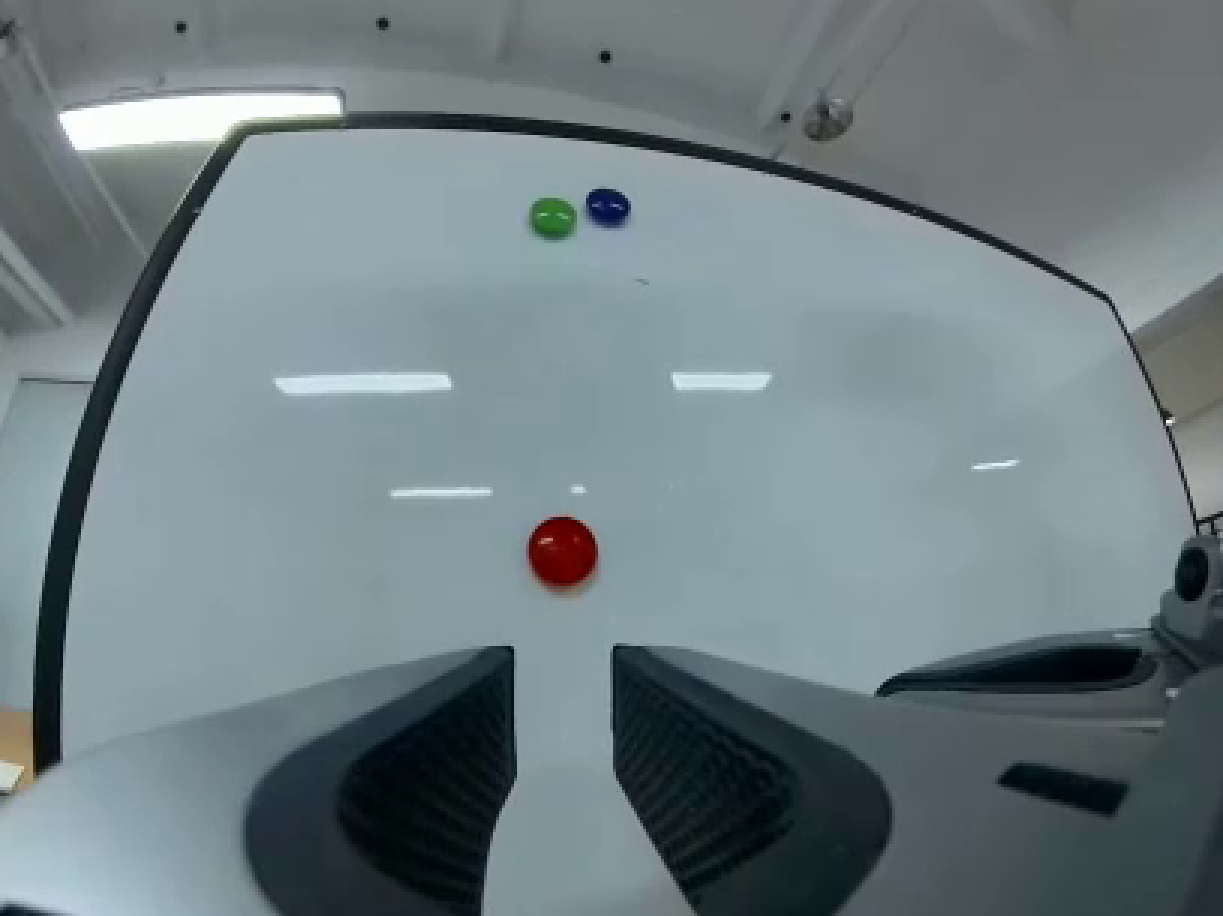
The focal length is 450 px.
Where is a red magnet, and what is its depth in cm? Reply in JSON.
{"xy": [566, 548], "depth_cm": 19.2}
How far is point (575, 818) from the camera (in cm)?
15.3
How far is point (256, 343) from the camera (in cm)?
20.7
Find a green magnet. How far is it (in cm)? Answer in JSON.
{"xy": [554, 214], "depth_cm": 26.7}
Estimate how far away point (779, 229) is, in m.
0.322
